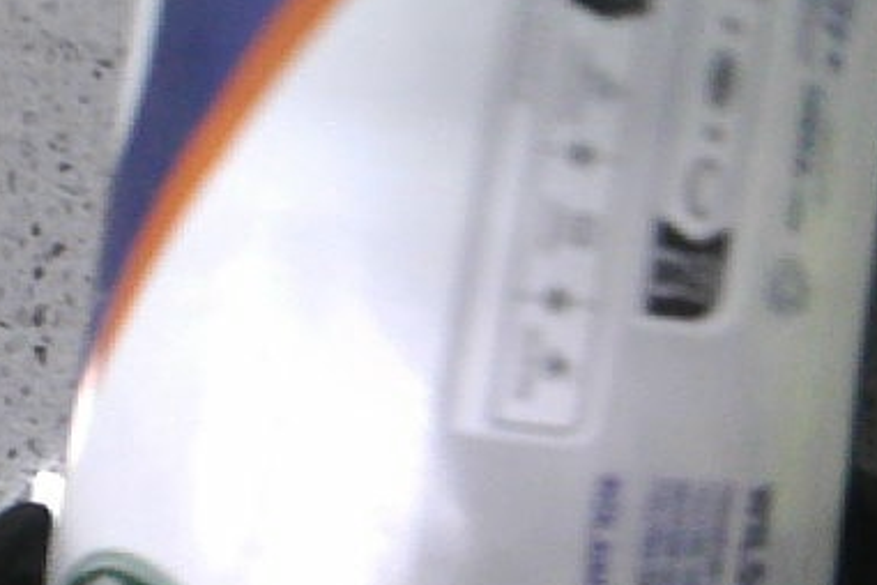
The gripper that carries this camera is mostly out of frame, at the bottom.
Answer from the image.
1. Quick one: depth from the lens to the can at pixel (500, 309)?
Its depth is about 0.07 m.
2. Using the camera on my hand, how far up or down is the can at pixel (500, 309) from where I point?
Around 0.04 m up, I think.
